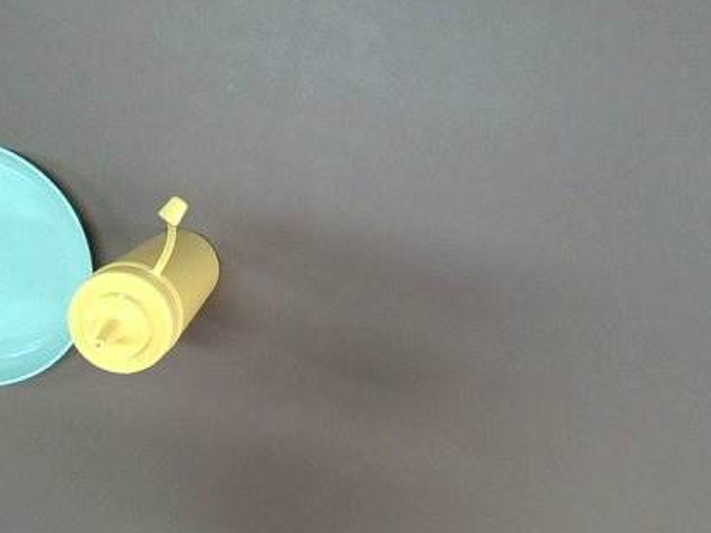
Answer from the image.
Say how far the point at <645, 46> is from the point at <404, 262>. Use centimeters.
23.8

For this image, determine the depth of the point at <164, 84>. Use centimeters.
50.5

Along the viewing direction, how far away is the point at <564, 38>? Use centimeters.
51.0

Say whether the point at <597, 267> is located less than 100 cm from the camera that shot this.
Yes.

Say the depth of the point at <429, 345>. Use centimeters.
55.4

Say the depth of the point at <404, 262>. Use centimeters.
53.8

